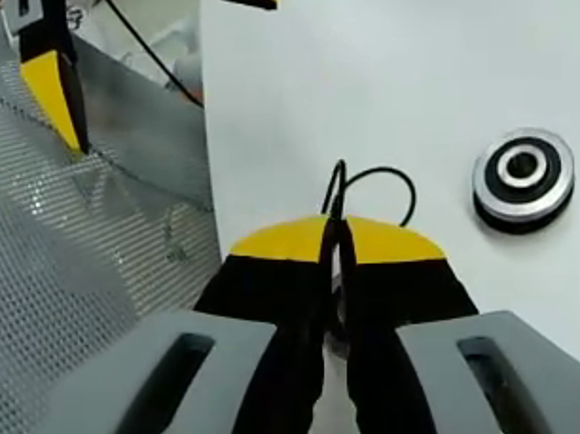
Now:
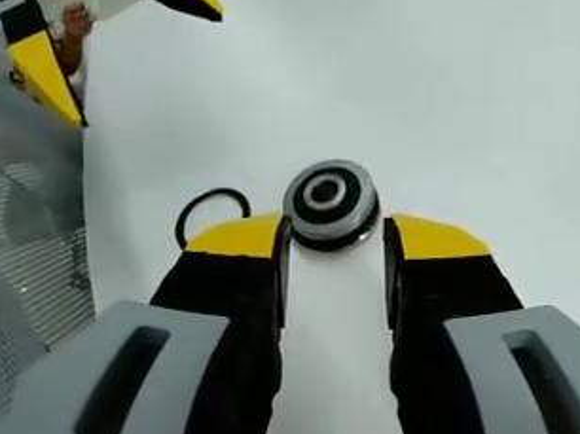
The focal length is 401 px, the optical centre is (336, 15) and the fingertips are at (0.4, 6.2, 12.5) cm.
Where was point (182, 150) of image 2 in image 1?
[283, 134]
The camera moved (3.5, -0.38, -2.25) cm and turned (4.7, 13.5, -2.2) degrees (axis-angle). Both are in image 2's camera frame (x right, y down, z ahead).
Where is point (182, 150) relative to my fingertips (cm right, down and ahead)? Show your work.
Match in image 1: (283, 134)
Lens distortion: too large to triangulate
Depth ≈ 24.1 cm
Right of the camera ≈ -10.2 cm
Down from the camera ≈ 8.9 cm
Offset = (right, down, depth) − fingertips = (-10.2, 8.9, 24.1) − (0.4, 6.2, 12.5) = (-10.6, 2.7, 11.6) cm
Is that point where the fingertips would close? no
